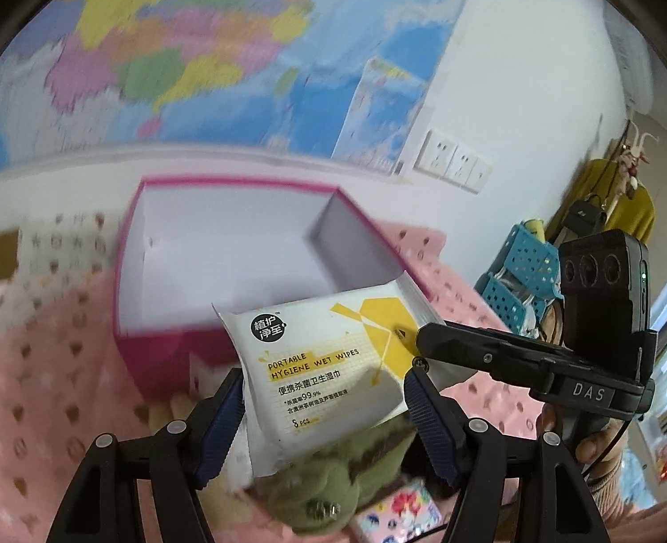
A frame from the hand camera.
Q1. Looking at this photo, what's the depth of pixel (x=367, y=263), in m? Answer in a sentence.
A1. Looking through the camera, pixel (x=367, y=263) is about 0.370 m away.

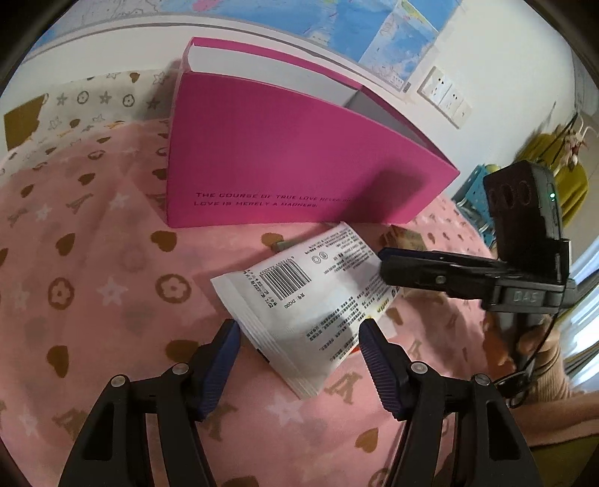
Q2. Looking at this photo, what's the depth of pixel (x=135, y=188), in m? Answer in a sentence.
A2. Looking through the camera, pixel (x=135, y=188) is about 0.145 m away.

